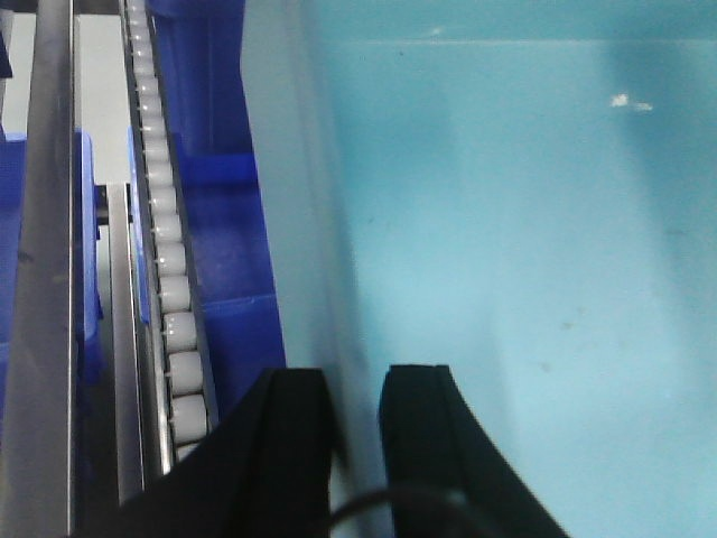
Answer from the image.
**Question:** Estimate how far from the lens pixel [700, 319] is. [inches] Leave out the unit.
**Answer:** 9.0

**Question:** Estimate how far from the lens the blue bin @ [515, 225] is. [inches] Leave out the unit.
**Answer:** 8.5

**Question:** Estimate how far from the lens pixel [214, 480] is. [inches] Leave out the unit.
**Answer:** 2.8

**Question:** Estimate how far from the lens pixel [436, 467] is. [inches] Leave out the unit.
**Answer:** 3.1

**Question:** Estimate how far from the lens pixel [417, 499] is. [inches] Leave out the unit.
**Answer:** 3.0

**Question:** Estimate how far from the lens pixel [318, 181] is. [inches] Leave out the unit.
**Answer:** 4.6

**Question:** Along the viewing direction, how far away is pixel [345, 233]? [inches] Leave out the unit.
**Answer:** 4.2

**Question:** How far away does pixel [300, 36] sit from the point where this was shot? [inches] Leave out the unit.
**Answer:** 4.7

